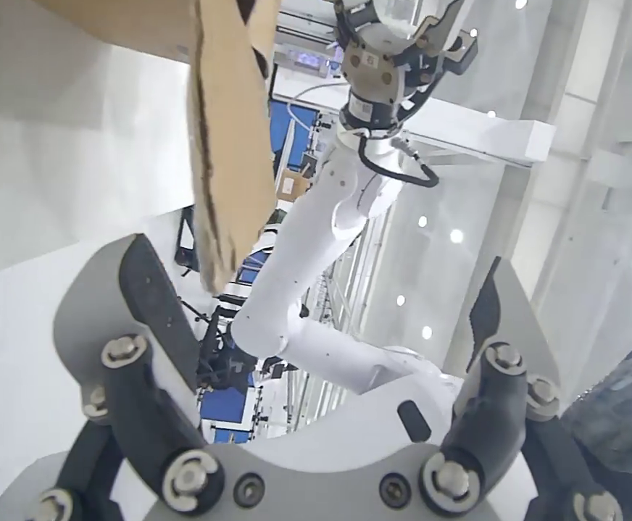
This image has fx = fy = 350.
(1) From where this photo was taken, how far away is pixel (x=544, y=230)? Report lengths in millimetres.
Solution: 4777 millimetres
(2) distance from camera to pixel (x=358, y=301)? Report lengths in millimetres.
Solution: 6455 millimetres
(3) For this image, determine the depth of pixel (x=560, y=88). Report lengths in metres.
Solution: 4.242 metres
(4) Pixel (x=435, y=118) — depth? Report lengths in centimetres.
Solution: 466.4 centimetres
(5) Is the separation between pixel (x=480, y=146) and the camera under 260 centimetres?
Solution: No
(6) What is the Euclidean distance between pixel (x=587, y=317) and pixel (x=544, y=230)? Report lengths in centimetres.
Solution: 127.5 centimetres
